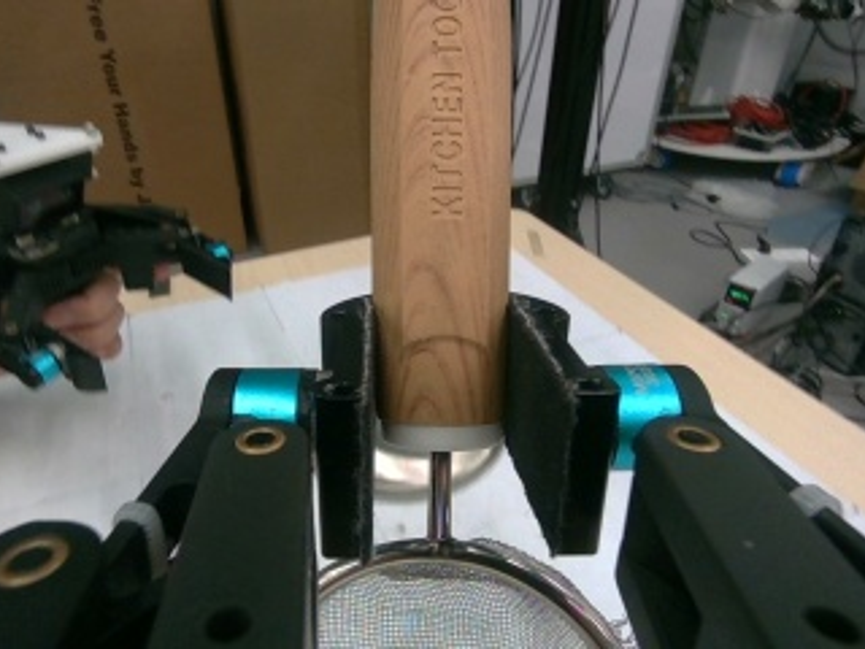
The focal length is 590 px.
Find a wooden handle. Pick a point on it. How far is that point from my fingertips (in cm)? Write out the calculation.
Where the fingertips would meet: pixel (424, 358), depth ≈ 11.2 cm
Wooden handle: pixel (439, 90), depth ≈ 9.7 cm
Ahead = object depth - fingertip depth = 9.7 - 11.2 = -1.5 cm
Right of the fingertips ≈ 0.1 cm
Down from the fingertips ≈ -4.5 cm
Straight-line distance = sqrt(ahead^2 + right^2 + down^2) = sqrt((-1.5)^2 + 0.1^2 + (-4.5)^2) = 4.7 cm
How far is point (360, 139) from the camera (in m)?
1.871
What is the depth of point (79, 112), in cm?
166.7
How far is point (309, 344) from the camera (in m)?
0.485
